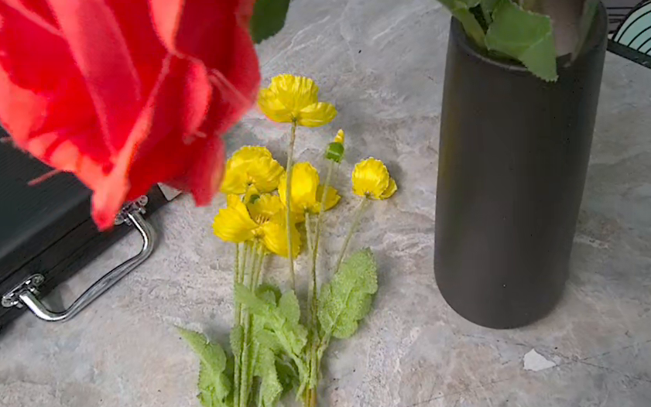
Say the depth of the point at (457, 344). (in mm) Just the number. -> 379
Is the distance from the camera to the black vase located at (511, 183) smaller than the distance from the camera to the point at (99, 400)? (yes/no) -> yes
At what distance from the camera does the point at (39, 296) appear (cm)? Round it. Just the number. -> 45
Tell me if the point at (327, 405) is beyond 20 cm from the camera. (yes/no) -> yes
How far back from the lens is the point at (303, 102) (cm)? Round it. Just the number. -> 46
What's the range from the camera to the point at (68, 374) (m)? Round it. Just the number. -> 0.42
